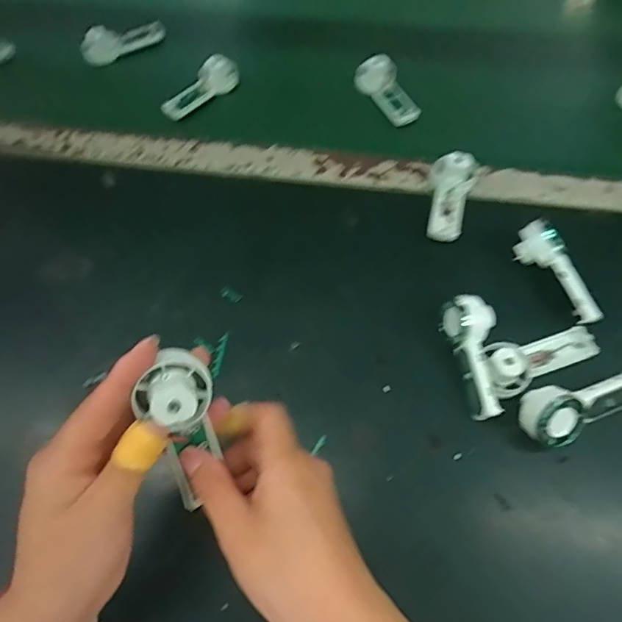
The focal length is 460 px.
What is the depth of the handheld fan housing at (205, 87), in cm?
51.1
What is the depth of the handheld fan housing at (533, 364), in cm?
34.4
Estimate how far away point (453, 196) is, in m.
0.405
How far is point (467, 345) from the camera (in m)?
0.329
